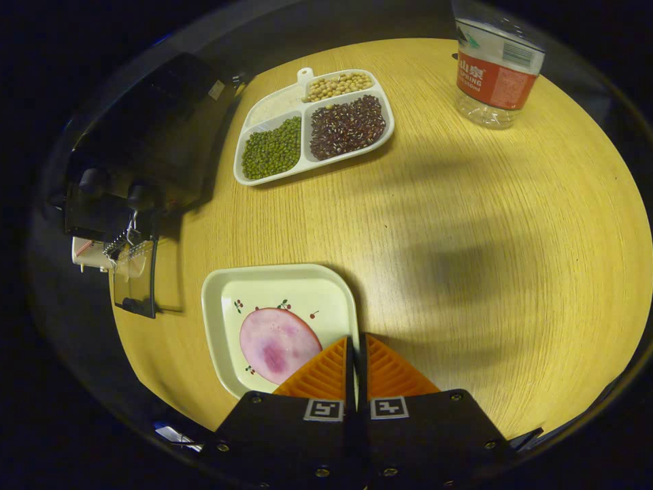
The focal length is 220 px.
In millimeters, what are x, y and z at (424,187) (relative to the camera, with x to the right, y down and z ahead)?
(67, -46, 136)

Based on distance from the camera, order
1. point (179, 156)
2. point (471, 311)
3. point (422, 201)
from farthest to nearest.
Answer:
point (179, 156)
point (422, 201)
point (471, 311)

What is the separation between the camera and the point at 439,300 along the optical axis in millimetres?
120

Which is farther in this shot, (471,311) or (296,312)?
(296,312)

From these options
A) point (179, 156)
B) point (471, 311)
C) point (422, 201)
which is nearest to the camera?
point (471, 311)

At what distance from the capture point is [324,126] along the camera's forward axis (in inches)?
6.37

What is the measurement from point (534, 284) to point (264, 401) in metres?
0.173

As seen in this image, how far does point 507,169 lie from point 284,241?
0.188 meters

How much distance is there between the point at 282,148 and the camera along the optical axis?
17.5 cm

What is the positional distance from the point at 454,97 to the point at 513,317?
20.6cm

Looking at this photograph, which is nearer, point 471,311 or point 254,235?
point 471,311

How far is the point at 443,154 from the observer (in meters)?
0.133

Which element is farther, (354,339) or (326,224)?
(326,224)

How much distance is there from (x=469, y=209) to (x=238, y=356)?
0.237m

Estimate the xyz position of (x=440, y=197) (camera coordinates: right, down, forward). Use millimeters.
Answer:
(77, -37, 130)

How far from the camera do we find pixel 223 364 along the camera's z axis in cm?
16.4

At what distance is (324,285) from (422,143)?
0.469 ft

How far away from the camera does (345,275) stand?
0.481 feet

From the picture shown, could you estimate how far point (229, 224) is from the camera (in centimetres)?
20.0

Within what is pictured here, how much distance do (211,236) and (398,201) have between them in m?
0.188

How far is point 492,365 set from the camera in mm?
94

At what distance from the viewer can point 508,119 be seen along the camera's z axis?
0.317ft

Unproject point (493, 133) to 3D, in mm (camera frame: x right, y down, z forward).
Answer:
(134, -108, 117)
